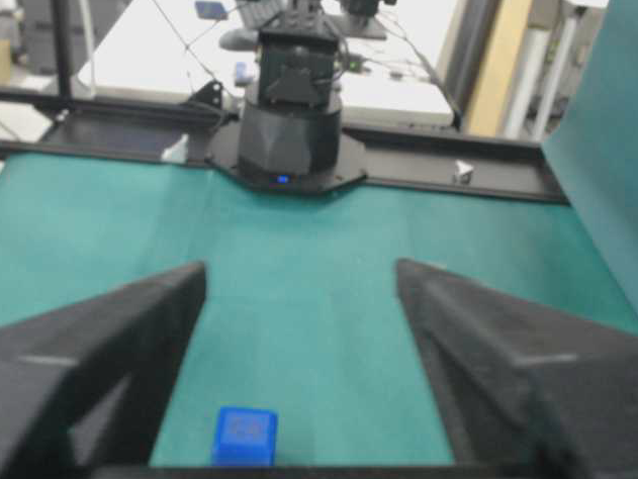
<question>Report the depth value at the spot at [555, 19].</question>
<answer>177.4 cm</answer>
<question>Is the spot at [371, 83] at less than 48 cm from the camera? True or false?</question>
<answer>False</answer>
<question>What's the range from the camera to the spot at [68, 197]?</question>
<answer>67.6 cm</answer>
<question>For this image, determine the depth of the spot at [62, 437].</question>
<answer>8.6 cm</answer>
